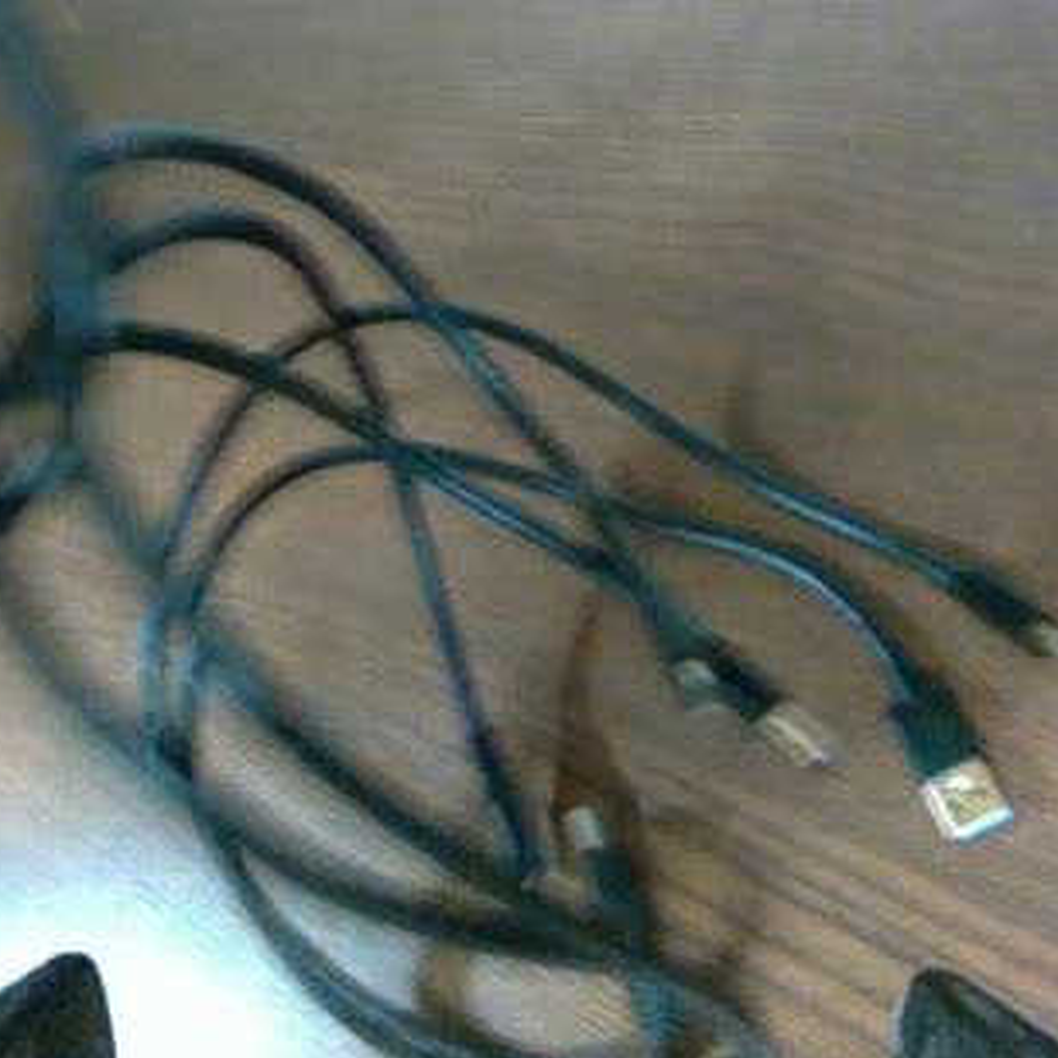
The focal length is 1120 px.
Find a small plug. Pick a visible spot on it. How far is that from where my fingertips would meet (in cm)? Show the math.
Where the fingertips would meet: at (508, 1021), depth ~ 9.5 cm
Small plug: at (967, 799), depth ~ 23.8 cm
Forward = object depth - fingertip depth = 23.8 - 9.5 = 14.3 cm
Right of the fingertips ~ 9.8 cm
Down from the fingertips ~ 0.5 cm
Distance = sqrt(forward**2 + right**2 + down**2) = sqrt(14.3**2 + 9.8**2 + 0.5**2) = 17.3 cm
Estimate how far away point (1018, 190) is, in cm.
28.6
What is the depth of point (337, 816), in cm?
31.9
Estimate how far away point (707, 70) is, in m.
0.35
